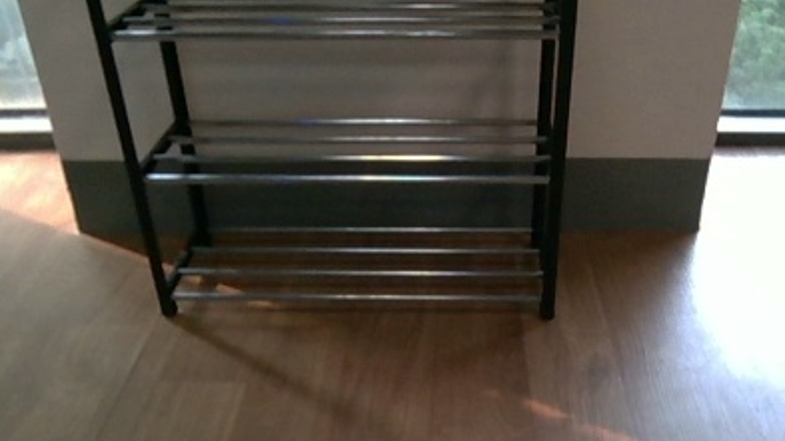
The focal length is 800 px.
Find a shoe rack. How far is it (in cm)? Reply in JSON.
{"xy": [456, 262], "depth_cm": 115.6}
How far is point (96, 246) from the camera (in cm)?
119.6
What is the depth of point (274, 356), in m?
0.95
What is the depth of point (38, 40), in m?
1.09
